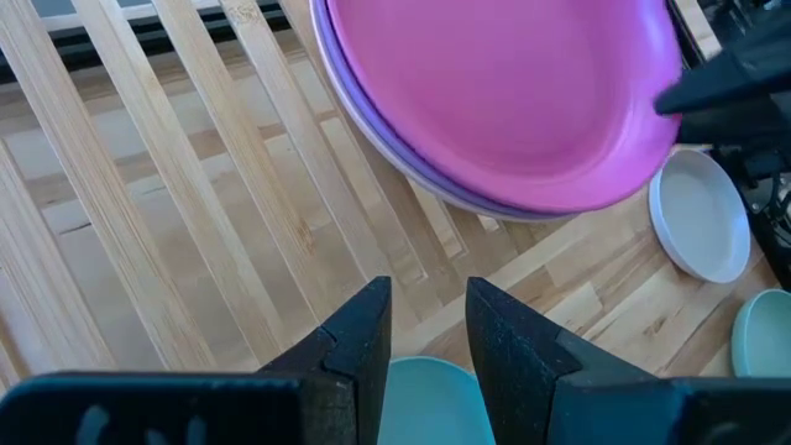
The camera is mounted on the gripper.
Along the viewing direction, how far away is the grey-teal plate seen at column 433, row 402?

13.8 inches

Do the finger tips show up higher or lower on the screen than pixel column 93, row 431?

Higher

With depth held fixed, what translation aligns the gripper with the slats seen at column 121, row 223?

Left by 4.4 inches, up by 0.3 inches

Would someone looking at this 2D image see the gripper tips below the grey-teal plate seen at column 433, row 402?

No

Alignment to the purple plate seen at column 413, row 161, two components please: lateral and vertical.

Left by 0.2 inches, up by 1.0 inches

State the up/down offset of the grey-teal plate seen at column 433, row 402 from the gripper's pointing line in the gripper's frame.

Down by 8.2 inches

